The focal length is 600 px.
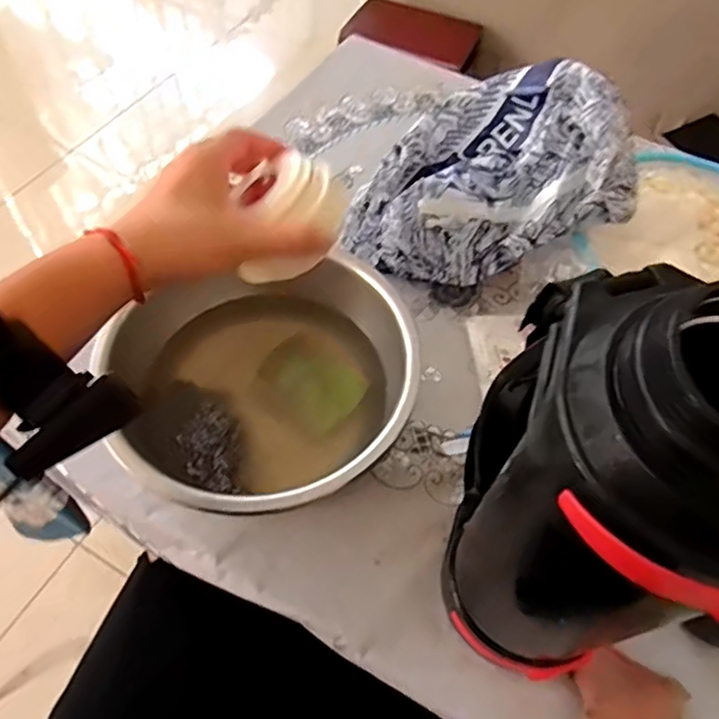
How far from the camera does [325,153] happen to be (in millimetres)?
877

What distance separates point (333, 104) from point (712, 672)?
0.857 metres

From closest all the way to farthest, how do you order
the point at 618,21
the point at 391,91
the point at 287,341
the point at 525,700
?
1. the point at 525,700
2. the point at 287,341
3. the point at 391,91
4. the point at 618,21

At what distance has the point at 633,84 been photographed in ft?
4.825

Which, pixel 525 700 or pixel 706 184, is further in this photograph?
pixel 706 184

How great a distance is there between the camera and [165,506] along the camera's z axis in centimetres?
57.8

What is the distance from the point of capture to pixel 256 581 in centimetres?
54.4

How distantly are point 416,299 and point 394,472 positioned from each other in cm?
22.9

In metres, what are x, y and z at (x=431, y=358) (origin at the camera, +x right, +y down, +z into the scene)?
(0.083, -0.001, 0.686)

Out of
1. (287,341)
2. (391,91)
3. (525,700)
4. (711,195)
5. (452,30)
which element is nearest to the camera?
(525,700)

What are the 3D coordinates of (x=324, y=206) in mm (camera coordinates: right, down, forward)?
(-22, -97, 379)

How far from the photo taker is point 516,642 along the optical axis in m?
0.464

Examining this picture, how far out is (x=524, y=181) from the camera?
2.141 ft

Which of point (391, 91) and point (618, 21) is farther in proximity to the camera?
point (618, 21)

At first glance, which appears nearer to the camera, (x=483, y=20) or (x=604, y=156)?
(x=604, y=156)

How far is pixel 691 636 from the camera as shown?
0.565 m

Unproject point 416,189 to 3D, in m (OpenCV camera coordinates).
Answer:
(0.061, -0.180, 0.629)

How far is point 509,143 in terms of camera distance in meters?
0.689

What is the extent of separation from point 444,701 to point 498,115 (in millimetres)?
604

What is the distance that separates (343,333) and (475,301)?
0.187 metres

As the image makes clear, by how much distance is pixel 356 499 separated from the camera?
591 millimetres

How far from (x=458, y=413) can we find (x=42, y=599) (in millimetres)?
848

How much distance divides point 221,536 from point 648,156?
26.24 inches
